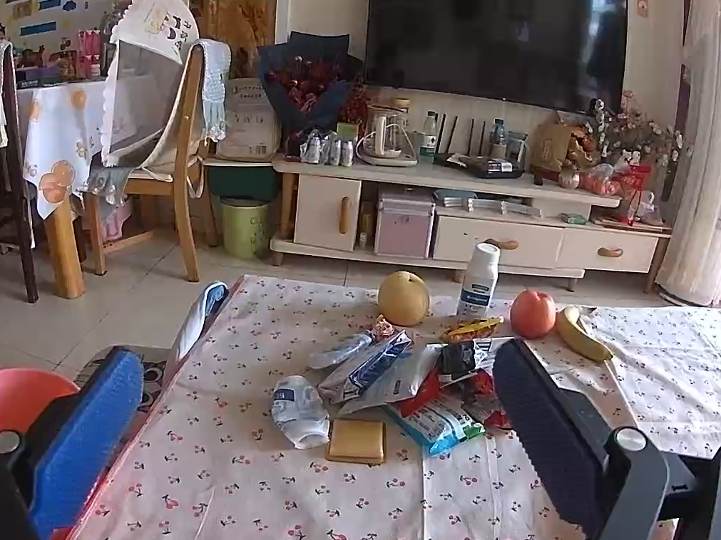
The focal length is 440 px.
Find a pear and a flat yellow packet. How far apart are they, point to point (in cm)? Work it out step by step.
Pear: pixel (404, 297), depth ≈ 63.1 cm
Flat yellow packet: pixel (356, 441), depth ≈ 41.9 cm
Offset across the image ≈ 15.0 cm
Depth offset = 63.1 - 41.9 = 21.2 cm
Straight-line distance = √(offset across the image² + depth offset²) = √(15.0² + 21.2²) = 26.0 cm
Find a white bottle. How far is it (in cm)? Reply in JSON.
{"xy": [479, 281], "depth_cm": 61.1}
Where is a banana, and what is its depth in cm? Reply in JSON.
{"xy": [580, 334], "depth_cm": 57.4}
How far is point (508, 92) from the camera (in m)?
1.697
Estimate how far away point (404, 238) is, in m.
1.652
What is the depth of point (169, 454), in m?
0.388
